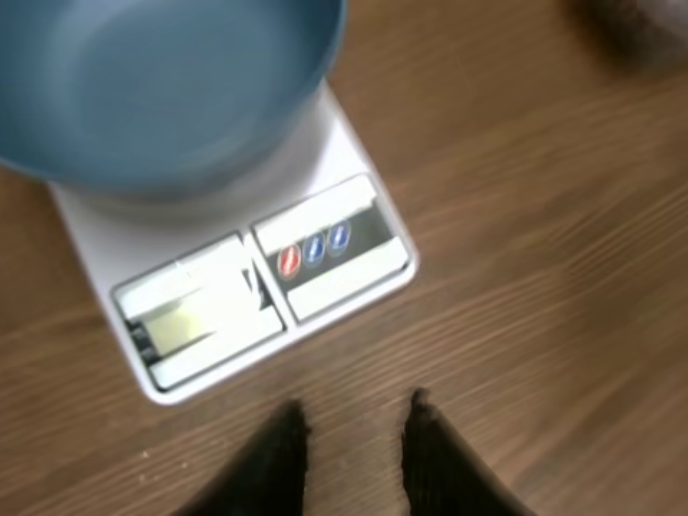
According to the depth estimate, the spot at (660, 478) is 9.7 inches from the camera.
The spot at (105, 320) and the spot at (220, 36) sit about 6.3 inches from each other.
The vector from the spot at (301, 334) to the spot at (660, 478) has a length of 8.3 inches.
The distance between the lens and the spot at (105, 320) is 9.6 inches.
